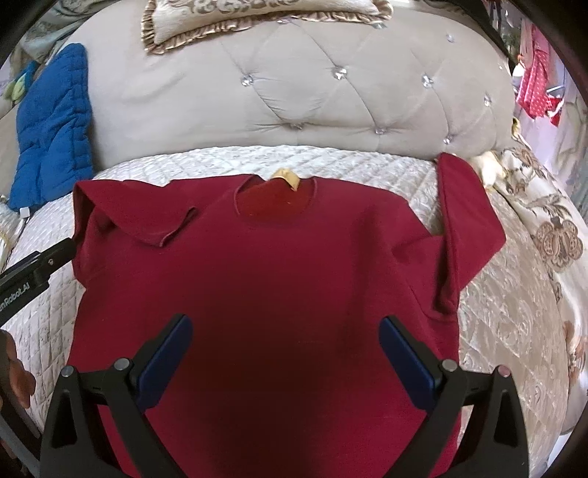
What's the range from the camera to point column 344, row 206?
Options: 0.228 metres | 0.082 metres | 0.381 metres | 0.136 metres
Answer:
0.228 metres
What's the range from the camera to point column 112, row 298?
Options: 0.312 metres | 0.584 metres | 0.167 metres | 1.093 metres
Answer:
0.167 metres
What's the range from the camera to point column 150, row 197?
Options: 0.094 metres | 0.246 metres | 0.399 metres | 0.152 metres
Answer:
0.246 metres
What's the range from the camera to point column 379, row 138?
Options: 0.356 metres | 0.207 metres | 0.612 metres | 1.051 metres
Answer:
0.356 metres
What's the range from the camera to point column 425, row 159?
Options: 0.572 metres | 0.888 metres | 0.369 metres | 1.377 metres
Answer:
0.369 metres
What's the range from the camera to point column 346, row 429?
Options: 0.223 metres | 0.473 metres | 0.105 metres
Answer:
0.105 metres
